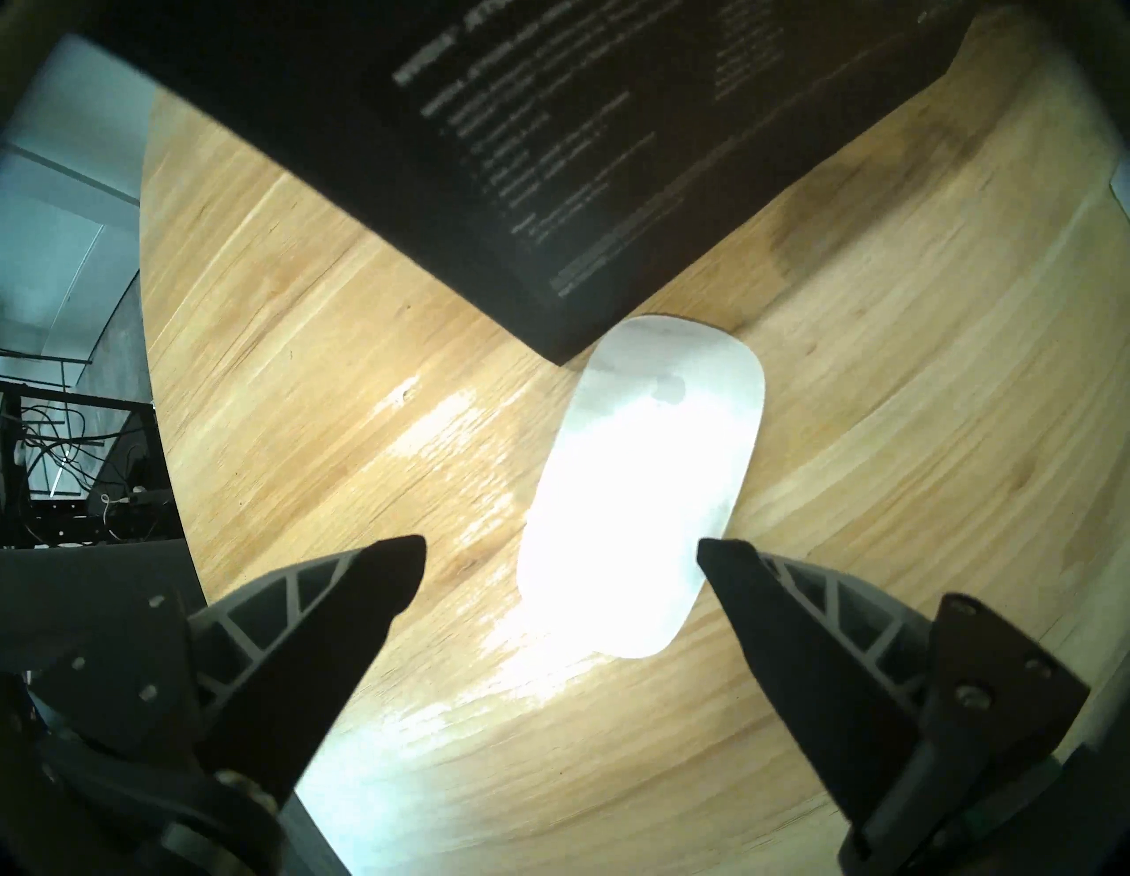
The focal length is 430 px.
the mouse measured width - 6 cm
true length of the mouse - 11 cm
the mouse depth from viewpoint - 13 cm
